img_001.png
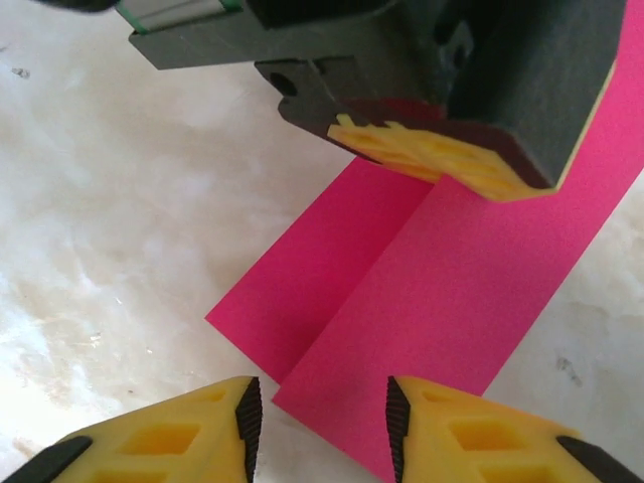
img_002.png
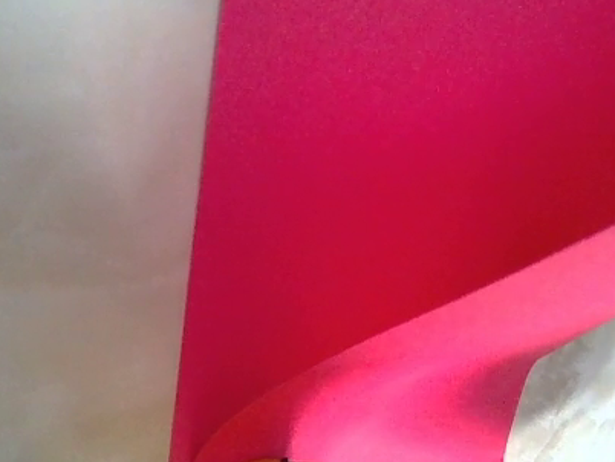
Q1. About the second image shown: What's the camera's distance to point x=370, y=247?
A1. It's 3.4 inches away.

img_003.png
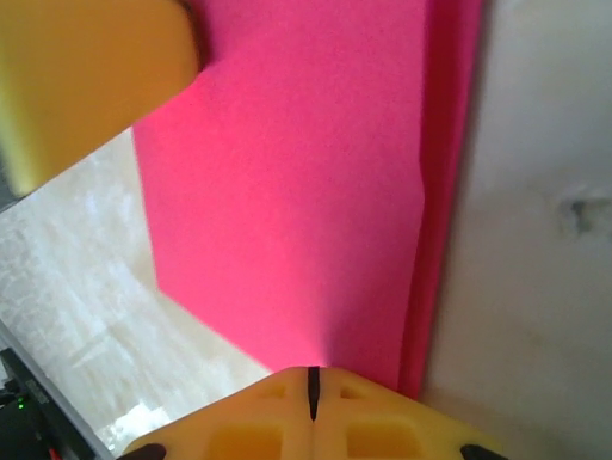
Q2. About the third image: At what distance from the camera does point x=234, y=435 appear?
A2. Its depth is about 2.8 inches.

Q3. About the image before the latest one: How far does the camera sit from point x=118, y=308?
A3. About 2.6 inches.

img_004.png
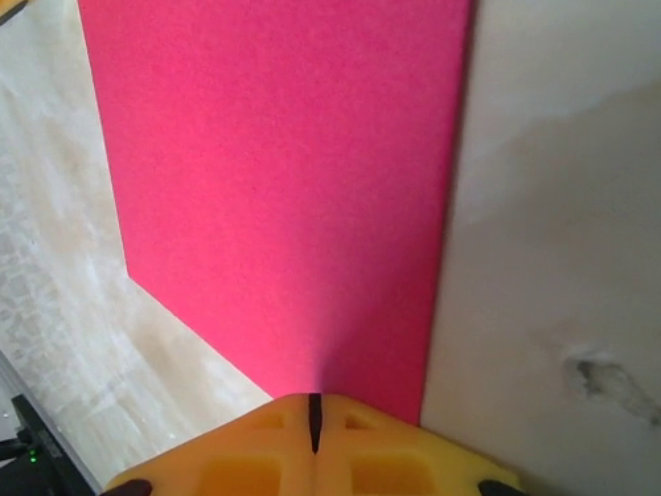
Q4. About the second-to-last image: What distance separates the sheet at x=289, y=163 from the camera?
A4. That's 3.4 inches.

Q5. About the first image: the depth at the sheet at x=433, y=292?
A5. 5.3 inches from the camera.

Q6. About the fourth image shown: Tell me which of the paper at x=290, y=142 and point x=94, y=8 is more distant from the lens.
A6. Point x=94, y=8 is further.

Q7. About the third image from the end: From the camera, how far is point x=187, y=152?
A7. The camera is 2.6 inches from point x=187, y=152.

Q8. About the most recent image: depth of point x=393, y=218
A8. About 2.6 inches from the camera.

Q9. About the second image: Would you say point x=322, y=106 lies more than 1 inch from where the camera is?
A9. yes

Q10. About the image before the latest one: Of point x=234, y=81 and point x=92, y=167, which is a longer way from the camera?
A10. Farther: point x=92, y=167

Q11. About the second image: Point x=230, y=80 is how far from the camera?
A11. It's roughly 2.7 inches from the lens.

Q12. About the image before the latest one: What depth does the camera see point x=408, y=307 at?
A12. That's 3.1 inches.

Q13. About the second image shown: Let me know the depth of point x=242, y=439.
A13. It's 3.3 inches away.

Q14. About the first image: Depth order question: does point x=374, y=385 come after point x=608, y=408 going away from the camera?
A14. no

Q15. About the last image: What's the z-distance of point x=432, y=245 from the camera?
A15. It's 2.5 inches away.

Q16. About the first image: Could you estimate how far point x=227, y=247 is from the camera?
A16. Estimated at 5.5 inches.

